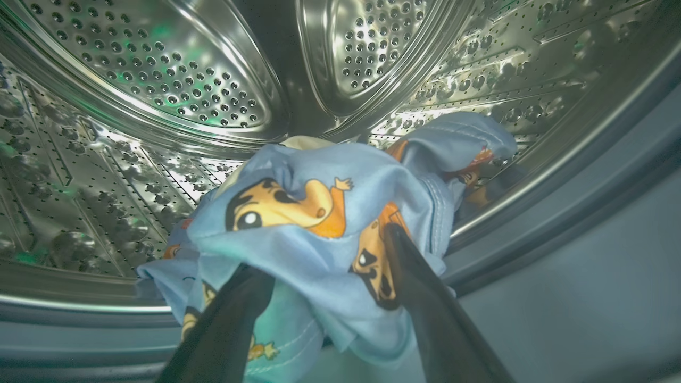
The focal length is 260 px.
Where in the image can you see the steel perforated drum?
[159, 69]

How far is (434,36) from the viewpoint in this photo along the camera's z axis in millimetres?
286

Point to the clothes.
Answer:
[298, 213]

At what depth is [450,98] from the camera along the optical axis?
27.3cm

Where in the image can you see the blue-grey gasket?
(559, 223)
